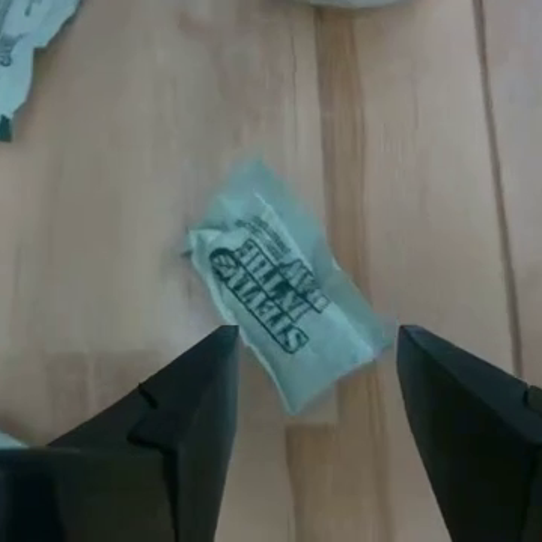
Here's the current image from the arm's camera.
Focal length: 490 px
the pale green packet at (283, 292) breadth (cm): 3
